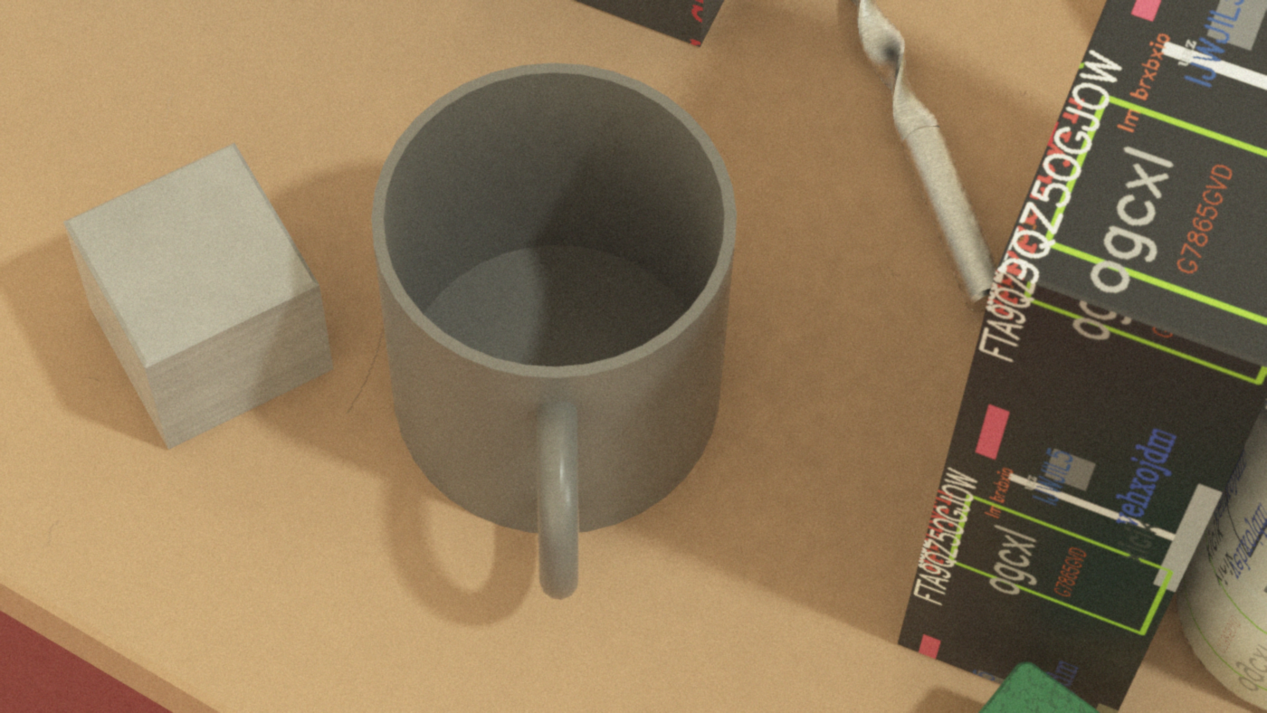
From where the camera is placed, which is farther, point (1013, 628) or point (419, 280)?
point (419, 280)

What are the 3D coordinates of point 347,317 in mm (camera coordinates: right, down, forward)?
(-80, -11, 796)

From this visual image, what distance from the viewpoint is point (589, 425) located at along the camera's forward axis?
71.0cm

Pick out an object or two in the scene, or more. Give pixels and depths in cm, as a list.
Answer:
- block [201,294]: 74.1 cm

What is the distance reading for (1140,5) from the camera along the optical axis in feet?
1.980

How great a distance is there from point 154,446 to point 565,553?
0.143 m

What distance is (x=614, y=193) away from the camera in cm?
77.2

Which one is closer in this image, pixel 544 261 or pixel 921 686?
pixel 921 686

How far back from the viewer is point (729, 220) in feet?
2.316

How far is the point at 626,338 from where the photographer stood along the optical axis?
31.09 inches

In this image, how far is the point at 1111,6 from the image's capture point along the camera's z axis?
60.3cm

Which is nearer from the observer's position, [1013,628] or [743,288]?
[1013,628]

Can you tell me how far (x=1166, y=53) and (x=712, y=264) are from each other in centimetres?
17.9

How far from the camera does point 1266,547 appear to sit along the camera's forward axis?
2.228 ft

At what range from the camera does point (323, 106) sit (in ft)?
2.717

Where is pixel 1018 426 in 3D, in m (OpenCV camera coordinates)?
(0.085, 0.015, 0.625)

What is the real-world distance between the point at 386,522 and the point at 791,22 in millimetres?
199
